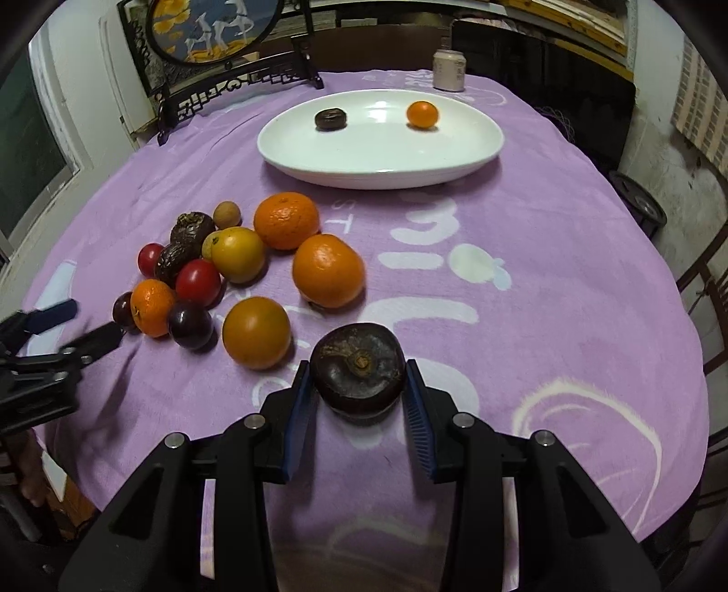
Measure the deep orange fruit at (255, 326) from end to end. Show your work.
Actual span ≈ 3.6 cm
Endpoints: (250, 297), (263, 370)
Span in pixels = sqrt((263 - 250)^2 + (370 - 297)^2) = 74 px
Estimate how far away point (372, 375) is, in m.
0.108
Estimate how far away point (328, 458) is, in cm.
11.0
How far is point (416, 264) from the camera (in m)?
0.172
